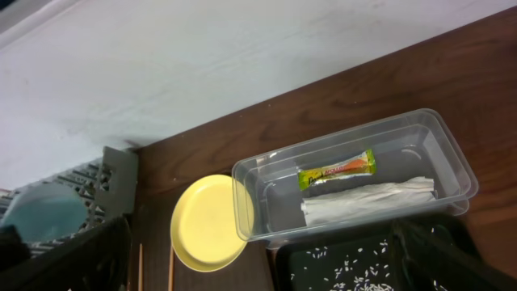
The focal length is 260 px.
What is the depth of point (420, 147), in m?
0.427
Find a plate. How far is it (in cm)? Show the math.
Location: (208, 246)
Endpoints: (195, 182), (215, 270)
Apparent size = √((215 - 195)² + (270 - 182)²) = 90 px
Real size ≈ 18.3 cm
Depth = focal length × real size / apparent size = 260 × 18.3 / 90 = 52.9 cm
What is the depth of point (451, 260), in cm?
6.5
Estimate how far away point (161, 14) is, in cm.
41.3
